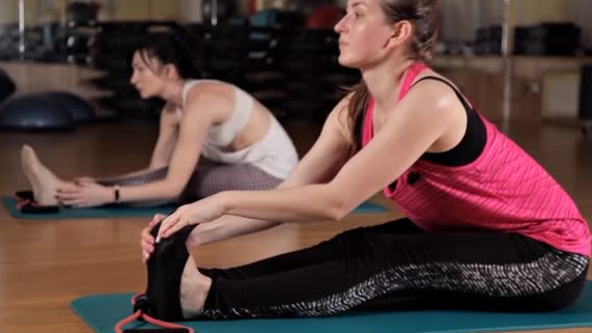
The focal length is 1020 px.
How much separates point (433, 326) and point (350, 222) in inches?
60.2

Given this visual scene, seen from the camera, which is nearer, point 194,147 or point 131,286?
point 131,286

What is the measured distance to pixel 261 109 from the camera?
3.66 m

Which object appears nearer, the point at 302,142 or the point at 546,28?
the point at 302,142

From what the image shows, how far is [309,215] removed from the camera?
190 centimetres

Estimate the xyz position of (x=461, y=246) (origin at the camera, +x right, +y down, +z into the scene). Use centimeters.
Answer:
(35, 17, 212)

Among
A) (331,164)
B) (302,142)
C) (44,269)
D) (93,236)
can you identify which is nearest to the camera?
(331,164)

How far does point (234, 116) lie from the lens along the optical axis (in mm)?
3568

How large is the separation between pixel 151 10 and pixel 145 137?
4.07m

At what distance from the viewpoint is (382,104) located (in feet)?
6.87

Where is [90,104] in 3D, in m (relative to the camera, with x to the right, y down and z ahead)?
(-1.61, -0.49, 7.98)

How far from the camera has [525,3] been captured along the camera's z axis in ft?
28.9

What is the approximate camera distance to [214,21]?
8783mm

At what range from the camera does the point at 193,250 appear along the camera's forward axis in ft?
9.87

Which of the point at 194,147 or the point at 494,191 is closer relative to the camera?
the point at 494,191

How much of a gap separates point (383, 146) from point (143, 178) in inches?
83.6

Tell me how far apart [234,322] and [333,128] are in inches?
18.7

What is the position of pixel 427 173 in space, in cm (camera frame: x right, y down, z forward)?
(27, 1, 207)

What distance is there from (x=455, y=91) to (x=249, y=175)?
1791 millimetres

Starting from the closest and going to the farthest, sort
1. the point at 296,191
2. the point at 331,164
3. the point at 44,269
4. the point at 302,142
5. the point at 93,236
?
the point at 296,191 → the point at 331,164 → the point at 44,269 → the point at 93,236 → the point at 302,142

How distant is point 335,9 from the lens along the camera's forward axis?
8835 mm

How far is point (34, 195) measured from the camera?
3.68 m

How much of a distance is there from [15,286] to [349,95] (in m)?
0.97
